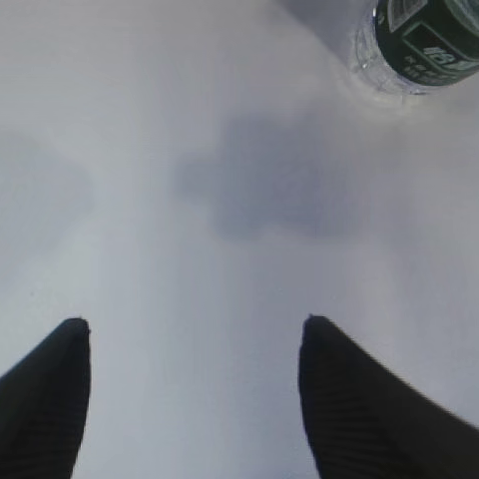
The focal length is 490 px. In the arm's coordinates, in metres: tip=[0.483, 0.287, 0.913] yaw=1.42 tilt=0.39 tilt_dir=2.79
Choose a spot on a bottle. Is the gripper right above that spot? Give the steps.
Bottle: at (416, 47)
Where the gripper would land: (170, 287)
Gap right in the picture ≈ 0.104 m
Gap up in the picture ≈ 0.111 m
Picture right, in the arm's axes = (cos(yaw), sin(yaw)) = (cos(1.42), sin(1.42)) = (0.150, 0.989)
Picture up, in the arm's axes = (-sin(yaw), cos(yaw)) = (-0.989, 0.150)
Move = gap right * picture right + gap up * picture up = 0.104 * (0.150, 0.989) + 0.111 * (-0.989, 0.150) = (-0.094, 0.120) m
New position = tip + move = (0.483, 0.287) + (-0.094, 0.120) = (0.389, 0.407) m
Distance to move = sqrt((-0.094)^2 + 0.120^2) = 0.152 m
Lined up (within 0.02 m)? 0.152 >= 0.02, so no
